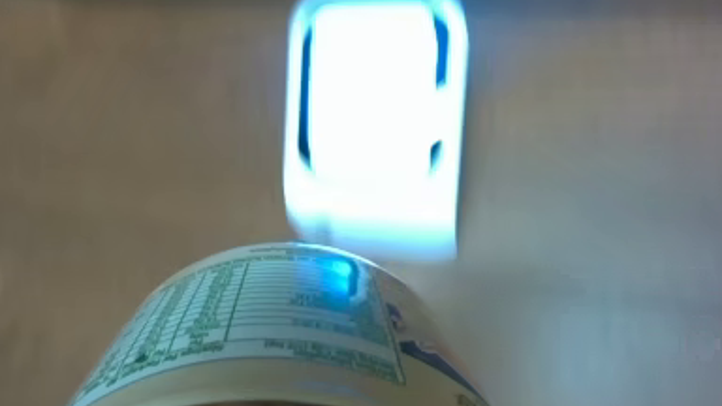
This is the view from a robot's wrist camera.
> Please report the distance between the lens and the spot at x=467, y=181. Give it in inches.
14.3
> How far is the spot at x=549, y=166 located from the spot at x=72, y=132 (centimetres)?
32.9
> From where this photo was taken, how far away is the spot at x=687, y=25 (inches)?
14.2
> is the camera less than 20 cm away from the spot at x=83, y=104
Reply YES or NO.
NO
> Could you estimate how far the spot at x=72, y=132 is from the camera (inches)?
17.1
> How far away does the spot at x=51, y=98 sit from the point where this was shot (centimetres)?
44.7
